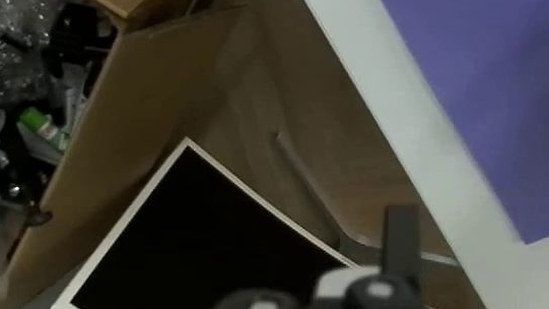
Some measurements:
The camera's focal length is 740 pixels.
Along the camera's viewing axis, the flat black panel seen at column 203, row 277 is 1.150 m out.
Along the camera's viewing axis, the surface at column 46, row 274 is 1.147 m out.
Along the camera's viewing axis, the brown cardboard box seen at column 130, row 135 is 1.038 m out.
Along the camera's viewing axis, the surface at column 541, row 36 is 0.436 m out.
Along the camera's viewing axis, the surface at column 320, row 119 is 1.395 m out.
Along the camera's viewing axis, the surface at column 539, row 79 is 0.451 m out.
